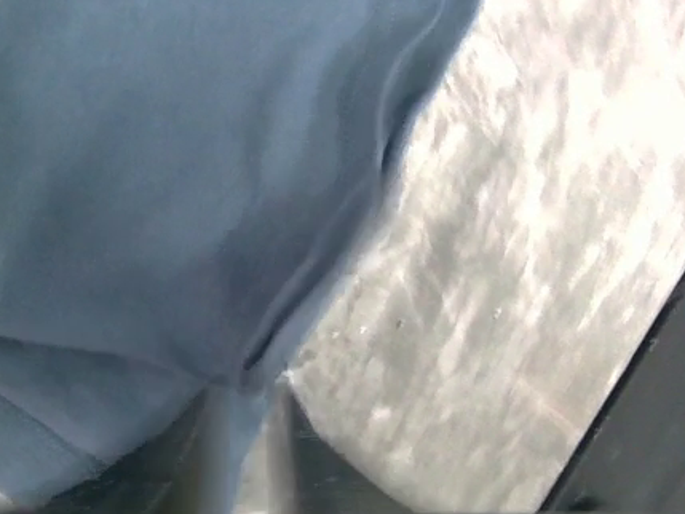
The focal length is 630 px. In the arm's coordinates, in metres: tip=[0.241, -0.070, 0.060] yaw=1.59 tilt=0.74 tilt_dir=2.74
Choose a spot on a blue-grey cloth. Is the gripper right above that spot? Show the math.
Blue-grey cloth: pixel (85, 168)
Going straight down, the gripper lands at: (197, 347)
Offset right in the picture ≈ -0.031 m
Offset up in the picture ≈ 0.054 m
Picture right, in the arm's axes = (cos(yaw), sin(yaw)) = (cos(1.59), sin(1.59)) = (-0.019, 1.000)
Picture up, in the arm's axes = (-sin(yaw), cos(yaw)) = (-1.000, -0.019)
Move = offset right × picture right + offset up × picture up = -0.031 × (-0.019, 1.000) + 0.054 × (-1.000, -0.019) = (-0.053, -0.032) m
Goal = tip + move = (0.241, -0.070) + (-0.053, -0.032) = (0.188, -0.102) m
Distance to move = √((-0.053)² + (-0.032)²) = 0.062 m
Lined up (within 0.02 m)? 0.062 ≥ 0.02, so no
